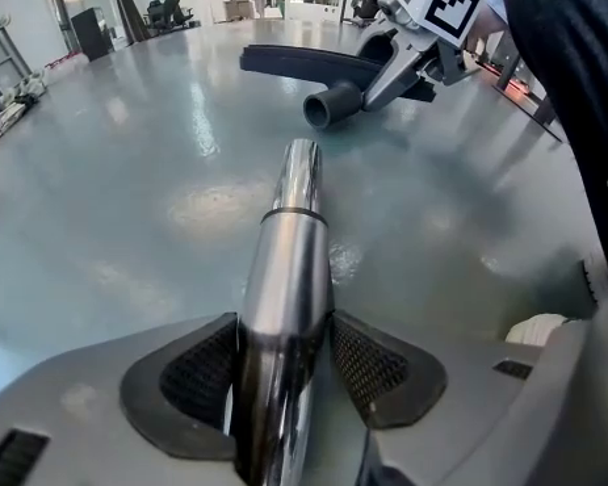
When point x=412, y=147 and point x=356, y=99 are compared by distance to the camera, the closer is point x=356, y=99.
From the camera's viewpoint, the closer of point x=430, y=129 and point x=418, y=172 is point x=418, y=172.
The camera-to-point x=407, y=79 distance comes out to 170mm.
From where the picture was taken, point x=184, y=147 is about 184mm away.
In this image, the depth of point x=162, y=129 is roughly 196mm.
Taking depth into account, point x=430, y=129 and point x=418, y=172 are 123mm apart.
